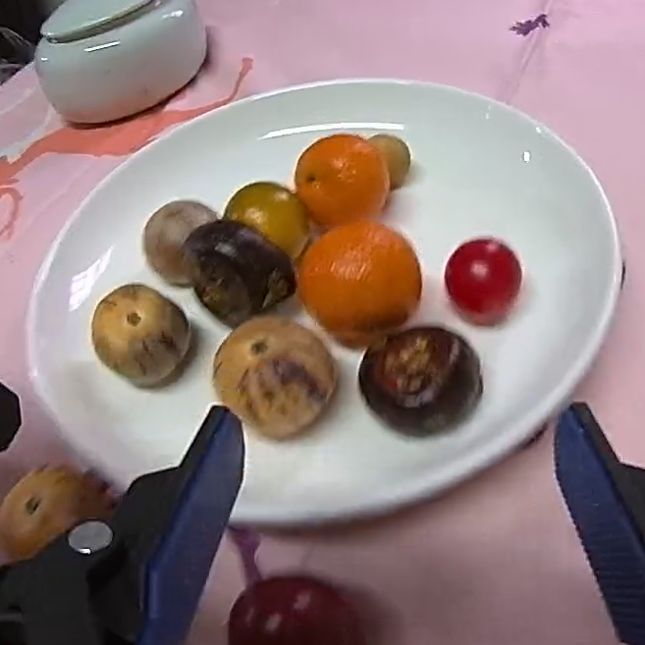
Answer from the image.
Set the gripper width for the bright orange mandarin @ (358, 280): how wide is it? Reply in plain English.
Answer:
I'd put it at 4.5 cm.
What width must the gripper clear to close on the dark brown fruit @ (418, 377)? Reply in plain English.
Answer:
It's about 4.0 cm across.
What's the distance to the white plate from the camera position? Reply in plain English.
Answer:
The white plate sits about 29.5 cm away.
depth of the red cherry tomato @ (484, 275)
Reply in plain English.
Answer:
Around 22.4 cm.
